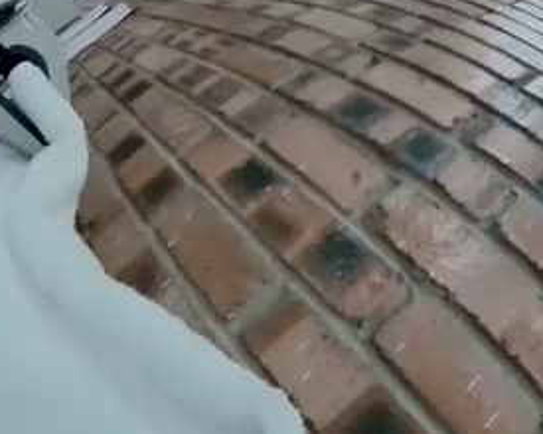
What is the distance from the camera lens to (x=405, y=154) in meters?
0.234

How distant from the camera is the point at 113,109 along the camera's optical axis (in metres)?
0.407

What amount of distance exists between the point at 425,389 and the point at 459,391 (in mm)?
21

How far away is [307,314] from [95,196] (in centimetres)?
26.2

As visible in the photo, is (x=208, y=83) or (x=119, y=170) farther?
(x=208, y=83)

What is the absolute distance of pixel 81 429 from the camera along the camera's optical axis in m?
0.120

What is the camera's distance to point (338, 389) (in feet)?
0.489

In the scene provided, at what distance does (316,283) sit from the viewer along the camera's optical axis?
0.191m

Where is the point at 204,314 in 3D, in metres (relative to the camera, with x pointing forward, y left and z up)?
(0.198, 0.048, -0.066)

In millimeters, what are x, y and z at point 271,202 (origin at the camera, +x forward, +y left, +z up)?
(238, 0, 12)

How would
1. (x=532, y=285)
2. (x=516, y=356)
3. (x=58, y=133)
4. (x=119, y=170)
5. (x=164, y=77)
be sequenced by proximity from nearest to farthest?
1. (x=516, y=356)
2. (x=532, y=285)
3. (x=58, y=133)
4. (x=119, y=170)
5. (x=164, y=77)

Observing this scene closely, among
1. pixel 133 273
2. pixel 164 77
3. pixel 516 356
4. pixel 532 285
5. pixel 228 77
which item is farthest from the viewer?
pixel 164 77

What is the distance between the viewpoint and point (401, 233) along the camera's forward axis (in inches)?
7.73

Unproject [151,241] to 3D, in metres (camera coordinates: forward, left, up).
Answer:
(0.249, 0.102, -0.018)

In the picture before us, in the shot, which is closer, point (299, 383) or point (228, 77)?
point (299, 383)

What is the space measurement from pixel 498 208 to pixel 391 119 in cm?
11.8

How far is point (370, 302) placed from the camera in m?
0.175

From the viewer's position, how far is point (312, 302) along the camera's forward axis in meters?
0.184

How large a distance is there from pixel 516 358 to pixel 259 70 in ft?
1.211

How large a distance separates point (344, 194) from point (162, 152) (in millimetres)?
192

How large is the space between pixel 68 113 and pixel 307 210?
0.195 meters

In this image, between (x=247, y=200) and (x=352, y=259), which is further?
(x=247, y=200)

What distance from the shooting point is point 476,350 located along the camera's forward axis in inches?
5.56
